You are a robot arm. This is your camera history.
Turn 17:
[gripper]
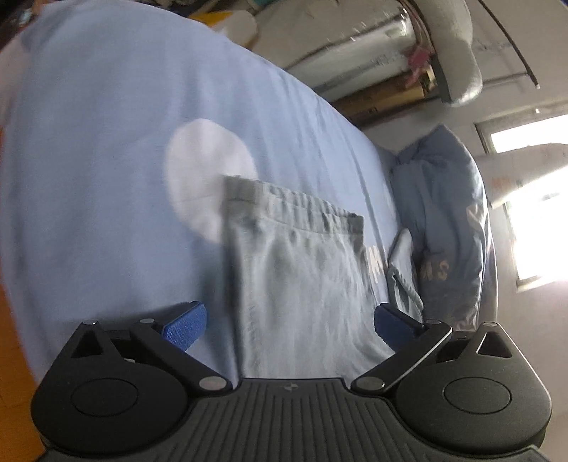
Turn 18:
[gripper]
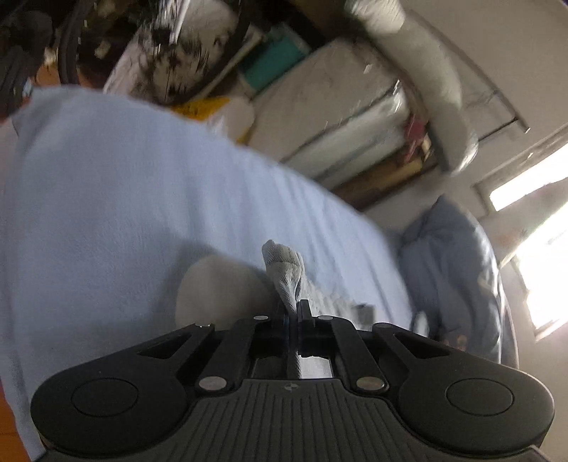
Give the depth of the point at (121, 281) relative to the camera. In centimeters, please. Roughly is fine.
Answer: 12
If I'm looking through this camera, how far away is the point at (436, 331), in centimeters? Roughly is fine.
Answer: 68
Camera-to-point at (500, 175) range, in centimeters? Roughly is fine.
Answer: 106
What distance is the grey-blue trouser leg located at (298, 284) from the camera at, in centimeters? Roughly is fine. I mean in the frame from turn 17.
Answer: 21
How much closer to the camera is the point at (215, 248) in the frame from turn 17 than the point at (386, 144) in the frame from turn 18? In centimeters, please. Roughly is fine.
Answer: 73
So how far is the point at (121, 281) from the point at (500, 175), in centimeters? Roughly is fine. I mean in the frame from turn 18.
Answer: 157
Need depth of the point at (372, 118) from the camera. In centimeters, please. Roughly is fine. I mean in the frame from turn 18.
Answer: 72
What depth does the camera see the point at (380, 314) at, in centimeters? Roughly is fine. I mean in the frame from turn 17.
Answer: 13
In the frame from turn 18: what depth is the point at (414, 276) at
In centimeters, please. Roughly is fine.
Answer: 75
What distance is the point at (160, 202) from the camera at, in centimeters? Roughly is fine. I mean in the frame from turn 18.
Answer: 16
